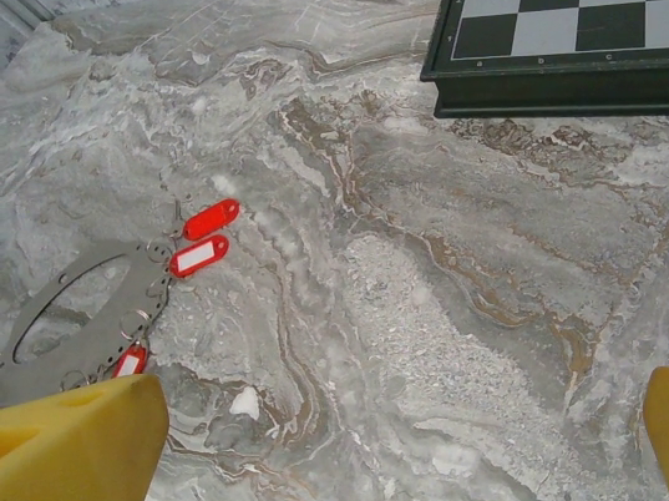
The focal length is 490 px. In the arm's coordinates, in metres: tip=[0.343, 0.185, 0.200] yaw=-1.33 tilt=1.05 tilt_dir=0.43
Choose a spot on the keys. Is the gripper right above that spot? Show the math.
Keys: pixel (201, 257)
Going straight down, the gripper lands at: (522, 473)
Offset right in the picture ≈ -0.217 m
Offset up in the picture ≈ 0.151 m
Picture right, in the arm's axes = (cos(yaw), sin(yaw)) = (cos(-1.33), sin(-1.33)) = (0.238, -0.971)
Picture up, in the arm's axes = (-sin(yaw), cos(yaw)) = (0.971, 0.238)
Move = offset right · picture right + offset up · picture up = -0.217 · (0.238, -0.971) + 0.151 · (0.971, 0.238) = (0.095, 0.247) m
Goal = tip + move = (0.343, 0.185) + (0.095, 0.247) = (0.438, 0.432) m
Length of the move = √(0.095² + 0.247²) = 0.265 m
Lined up (within 0.02 m)? 0.265 ≥ 0.02, so no
